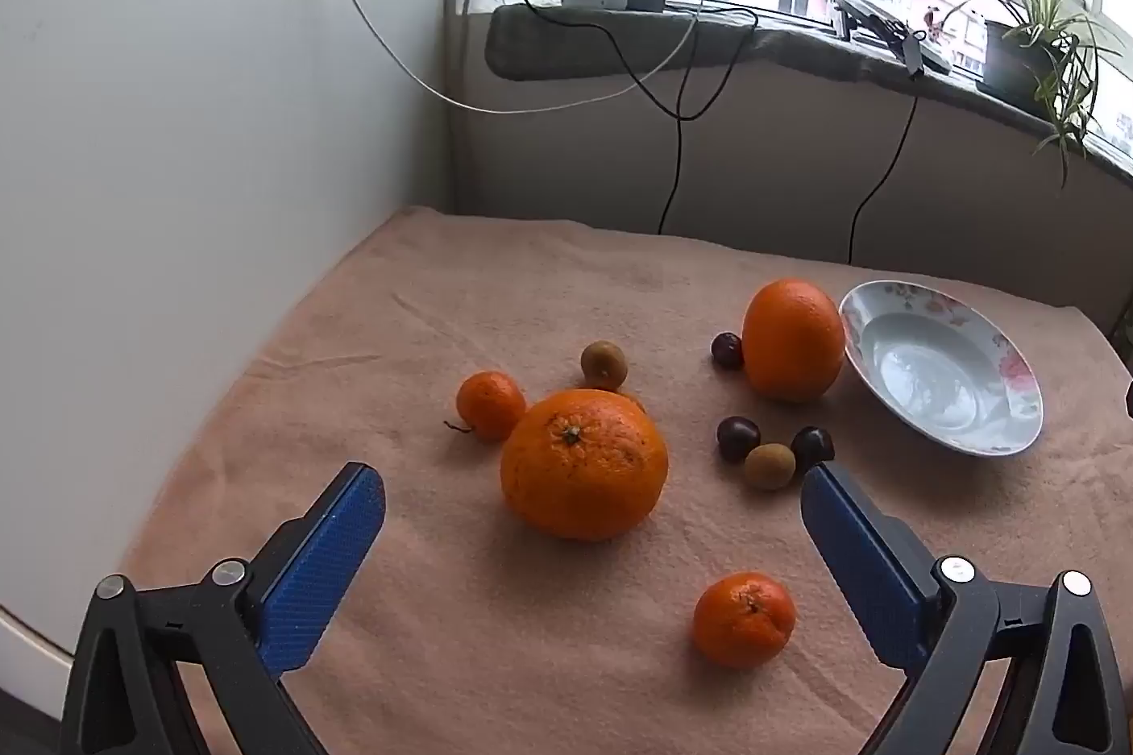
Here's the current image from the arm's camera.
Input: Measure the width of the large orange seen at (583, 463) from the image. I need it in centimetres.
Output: Maybe 7.2 centimetres.
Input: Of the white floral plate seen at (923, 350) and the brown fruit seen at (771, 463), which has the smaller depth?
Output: The brown fruit sits closer.
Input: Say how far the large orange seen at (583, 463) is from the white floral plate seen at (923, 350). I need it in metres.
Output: It comes to 0.293 metres.
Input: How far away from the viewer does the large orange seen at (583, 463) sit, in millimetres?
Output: 192 millimetres.
